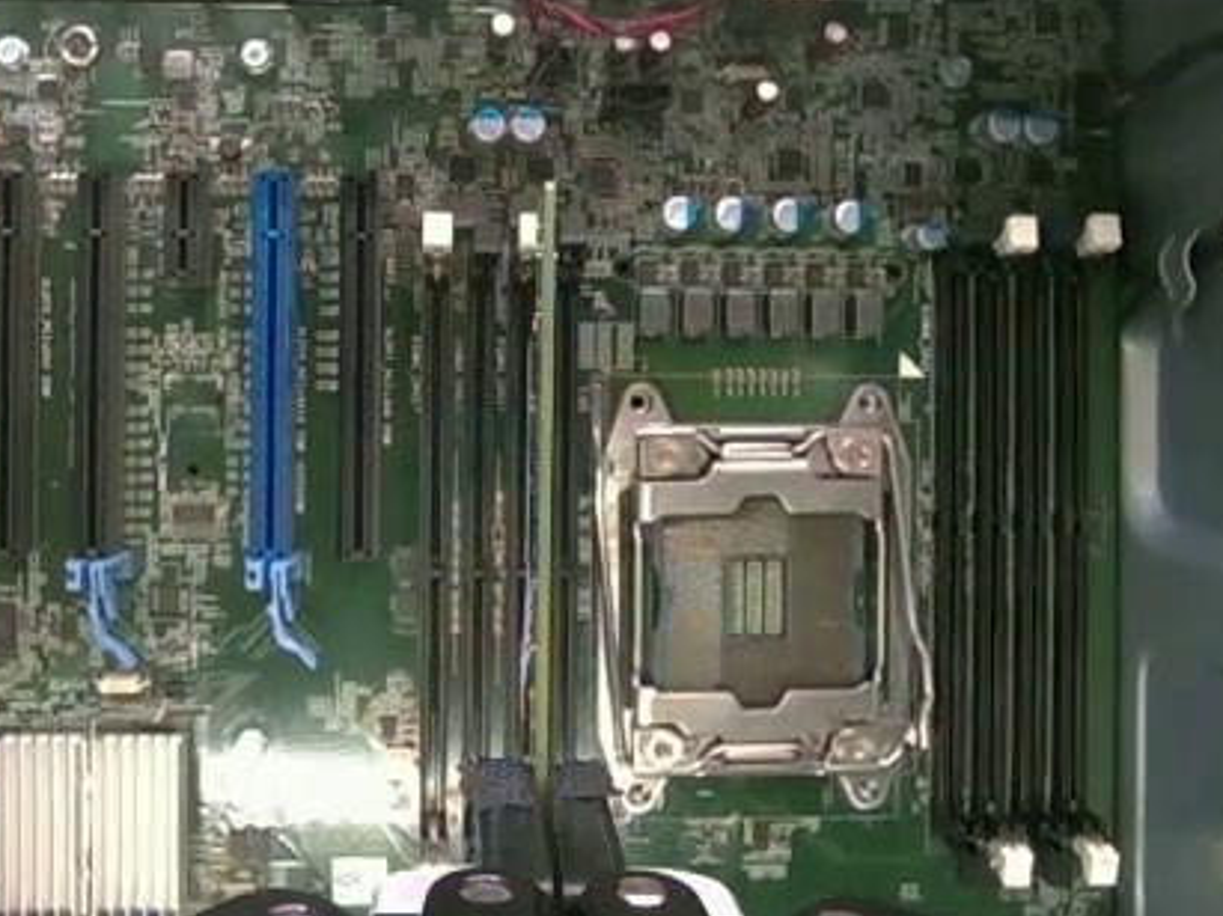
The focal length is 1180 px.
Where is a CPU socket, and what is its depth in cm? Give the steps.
Location: (763, 643)
Edge pixels: (761, 426), (761, 774)
Size in pixels = 774 - 426 = 348 px
Actual size ≈ 8.4 cm
Depth = focal length * actual size / size in pixels = 1180 * 8.4 / 348 = 28.5 cm
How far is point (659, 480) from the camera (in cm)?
27.9
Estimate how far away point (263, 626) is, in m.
0.281
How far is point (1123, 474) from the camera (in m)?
0.291
